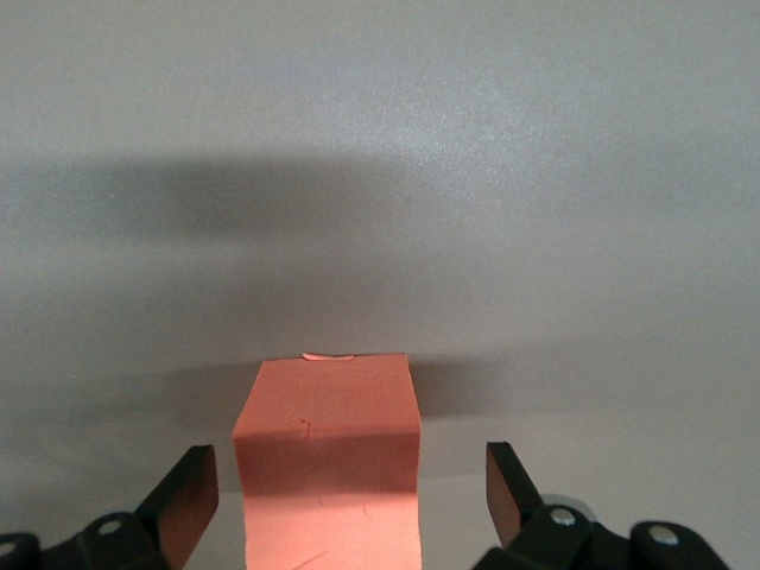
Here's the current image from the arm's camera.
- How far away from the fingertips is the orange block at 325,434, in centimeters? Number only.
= 2.9
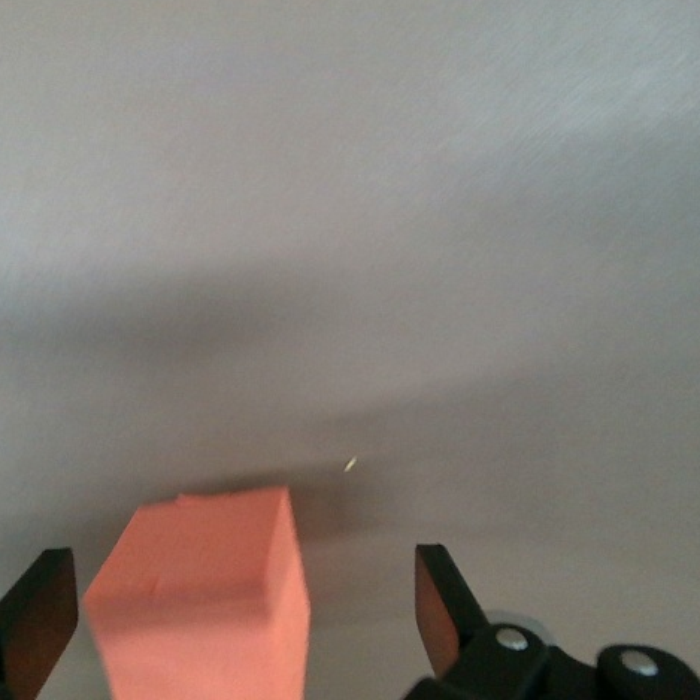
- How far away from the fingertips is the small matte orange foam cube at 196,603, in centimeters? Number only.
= 2.2
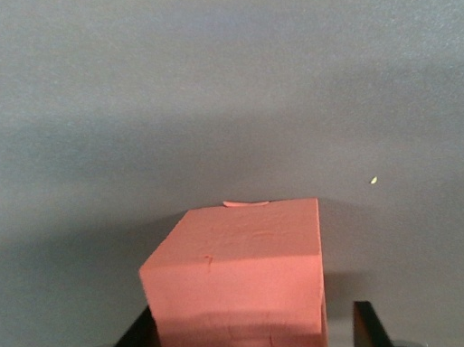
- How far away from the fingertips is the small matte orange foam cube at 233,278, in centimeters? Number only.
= 5.7
